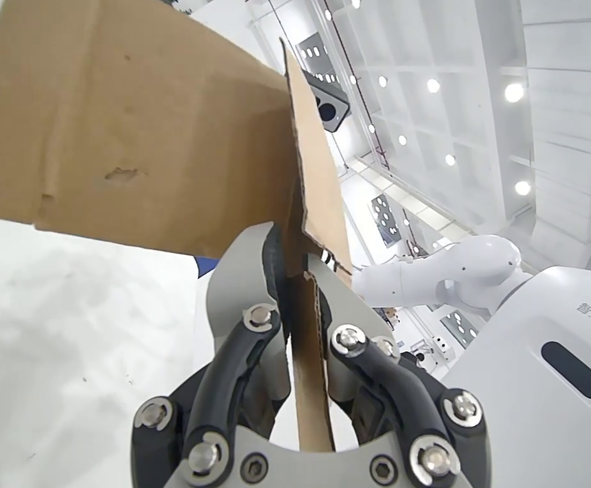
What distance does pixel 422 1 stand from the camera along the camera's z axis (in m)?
6.761

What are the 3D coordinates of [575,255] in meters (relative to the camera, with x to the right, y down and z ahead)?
(7.295, 0.283, 7.221)

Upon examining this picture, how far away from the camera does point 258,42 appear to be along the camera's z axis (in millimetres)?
8436

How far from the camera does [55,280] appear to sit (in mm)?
324

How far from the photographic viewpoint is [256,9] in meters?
8.204

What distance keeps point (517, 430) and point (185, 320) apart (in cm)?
47.3

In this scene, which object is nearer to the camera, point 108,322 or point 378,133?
point 108,322

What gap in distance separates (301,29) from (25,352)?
1014.9 cm

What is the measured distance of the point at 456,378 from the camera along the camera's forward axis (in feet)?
1.244

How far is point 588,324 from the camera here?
0.284 m

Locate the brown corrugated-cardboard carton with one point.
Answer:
(111, 122)

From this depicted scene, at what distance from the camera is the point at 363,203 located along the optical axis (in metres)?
8.606

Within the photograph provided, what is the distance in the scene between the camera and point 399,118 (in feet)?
28.687

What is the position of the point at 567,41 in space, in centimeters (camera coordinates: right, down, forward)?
(537.2, -405.0, 545.4)

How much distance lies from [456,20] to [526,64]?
1903 millimetres

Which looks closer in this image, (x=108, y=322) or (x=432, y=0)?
(x=108, y=322)

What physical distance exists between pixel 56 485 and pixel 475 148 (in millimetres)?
9355
